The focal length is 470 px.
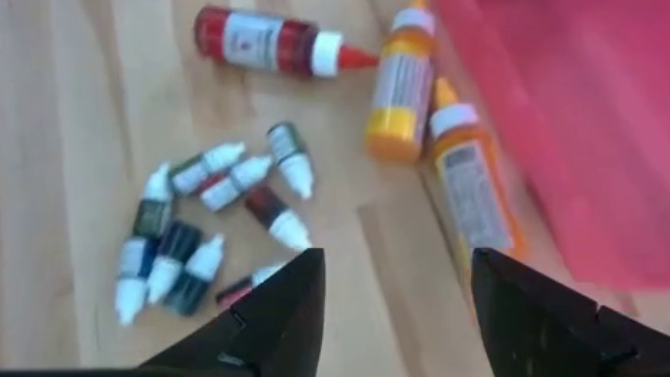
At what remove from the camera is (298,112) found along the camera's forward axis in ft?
1.021

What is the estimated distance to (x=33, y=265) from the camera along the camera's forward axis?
0.977 ft

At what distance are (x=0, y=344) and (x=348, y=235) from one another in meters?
0.214

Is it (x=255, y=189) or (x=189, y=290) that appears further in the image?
(x=255, y=189)

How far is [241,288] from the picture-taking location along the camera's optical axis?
25.9 cm

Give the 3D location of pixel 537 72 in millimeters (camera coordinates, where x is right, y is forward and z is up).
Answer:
(133, 298, 76)

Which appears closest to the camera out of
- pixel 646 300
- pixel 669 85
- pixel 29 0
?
pixel 646 300

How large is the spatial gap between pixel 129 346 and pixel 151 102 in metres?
0.160

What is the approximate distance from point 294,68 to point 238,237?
0.368 ft

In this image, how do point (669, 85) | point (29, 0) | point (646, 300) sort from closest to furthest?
point (646, 300)
point (669, 85)
point (29, 0)

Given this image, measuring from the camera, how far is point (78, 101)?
33.7cm

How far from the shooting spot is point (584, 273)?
25.1cm

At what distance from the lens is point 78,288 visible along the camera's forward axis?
11.37 inches

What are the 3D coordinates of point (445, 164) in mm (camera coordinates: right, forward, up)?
(62, 256, 13)

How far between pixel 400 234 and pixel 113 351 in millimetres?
178

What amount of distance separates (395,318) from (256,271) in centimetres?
8.5

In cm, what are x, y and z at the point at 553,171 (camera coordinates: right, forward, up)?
(12.2, 25.3, 1.0)

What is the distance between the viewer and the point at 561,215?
9.87 inches

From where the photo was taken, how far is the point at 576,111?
0.285 m

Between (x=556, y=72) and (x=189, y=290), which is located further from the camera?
(x=556, y=72)

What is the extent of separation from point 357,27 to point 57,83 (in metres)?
0.217

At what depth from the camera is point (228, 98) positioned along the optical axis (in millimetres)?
322
